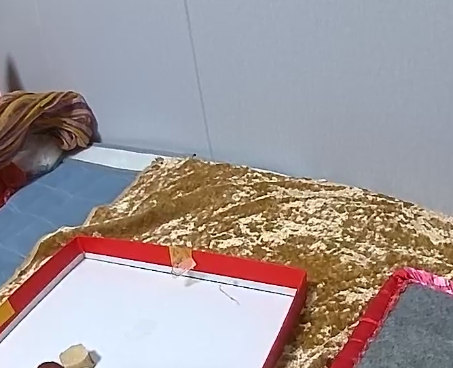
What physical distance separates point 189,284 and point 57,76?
1.958 ft

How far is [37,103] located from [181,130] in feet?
0.91

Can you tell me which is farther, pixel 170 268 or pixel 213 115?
pixel 213 115

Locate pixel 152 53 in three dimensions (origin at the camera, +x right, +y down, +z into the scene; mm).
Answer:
(-107, -197, 595)

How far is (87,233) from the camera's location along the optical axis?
0.46 meters

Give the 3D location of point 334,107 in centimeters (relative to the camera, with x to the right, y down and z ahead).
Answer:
(11.9, -9.0, 45.8)

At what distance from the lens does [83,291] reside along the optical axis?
0.39 m

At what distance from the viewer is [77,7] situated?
2.131 feet

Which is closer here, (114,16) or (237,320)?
(237,320)

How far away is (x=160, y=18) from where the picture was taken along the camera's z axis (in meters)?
0.56

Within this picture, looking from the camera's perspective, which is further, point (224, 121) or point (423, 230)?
point (224, 121)

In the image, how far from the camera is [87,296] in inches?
14.87

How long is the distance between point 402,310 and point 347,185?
0.22m

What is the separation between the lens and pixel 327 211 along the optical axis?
430 mm

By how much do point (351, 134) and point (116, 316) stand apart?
0.31 m

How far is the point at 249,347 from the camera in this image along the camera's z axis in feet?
0.96

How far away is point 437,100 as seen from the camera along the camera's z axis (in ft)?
1.24

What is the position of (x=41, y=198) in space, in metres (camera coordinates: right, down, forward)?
(-0.292, 0.011, 0.621)

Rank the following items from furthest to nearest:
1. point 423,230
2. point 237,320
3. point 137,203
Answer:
point 137,203
point 423,230
point 237,320

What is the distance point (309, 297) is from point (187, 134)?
1.183ft

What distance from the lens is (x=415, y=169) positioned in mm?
422

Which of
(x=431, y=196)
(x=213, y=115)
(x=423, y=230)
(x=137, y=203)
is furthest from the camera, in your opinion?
(x=213, y=115)

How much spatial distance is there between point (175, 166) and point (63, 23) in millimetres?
373
